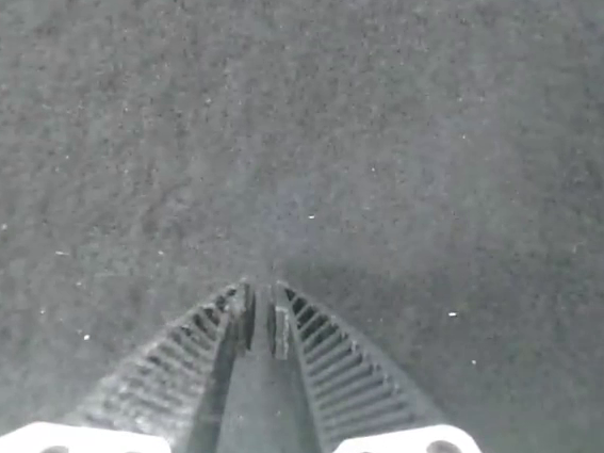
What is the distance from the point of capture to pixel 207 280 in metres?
0.144

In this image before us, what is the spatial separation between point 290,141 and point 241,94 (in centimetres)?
2.1

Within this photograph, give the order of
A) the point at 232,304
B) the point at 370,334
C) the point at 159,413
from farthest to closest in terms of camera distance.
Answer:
the point at 370,334 → the point at 232,304 → the point at 159,413

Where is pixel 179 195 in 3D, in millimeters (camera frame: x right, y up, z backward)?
(-37, 9, -145)

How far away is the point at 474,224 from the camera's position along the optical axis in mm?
147

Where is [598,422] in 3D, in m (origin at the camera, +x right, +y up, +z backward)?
(0.085, -0.056, -0.141)

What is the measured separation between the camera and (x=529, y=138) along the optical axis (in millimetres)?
147

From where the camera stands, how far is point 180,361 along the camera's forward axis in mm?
98

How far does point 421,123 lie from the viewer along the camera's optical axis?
14.7cm

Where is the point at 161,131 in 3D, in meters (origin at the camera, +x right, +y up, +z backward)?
(-0.043, 0.029, -0.146)

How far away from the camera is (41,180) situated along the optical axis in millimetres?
145

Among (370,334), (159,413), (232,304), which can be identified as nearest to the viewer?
(159,413)

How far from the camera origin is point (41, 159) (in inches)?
5.74

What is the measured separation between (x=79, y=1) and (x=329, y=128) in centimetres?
8.8

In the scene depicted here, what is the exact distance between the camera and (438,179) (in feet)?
0.482

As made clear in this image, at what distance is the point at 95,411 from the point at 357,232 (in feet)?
0.284

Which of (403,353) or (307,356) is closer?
(307,356)

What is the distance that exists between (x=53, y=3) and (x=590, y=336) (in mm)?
191

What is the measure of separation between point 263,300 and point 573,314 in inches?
3.58

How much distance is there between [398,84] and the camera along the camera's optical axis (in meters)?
0.146

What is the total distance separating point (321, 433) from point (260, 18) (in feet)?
0.389

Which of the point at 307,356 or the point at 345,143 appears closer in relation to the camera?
the point at 307,356

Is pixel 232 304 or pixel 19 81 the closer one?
pixel 232 304
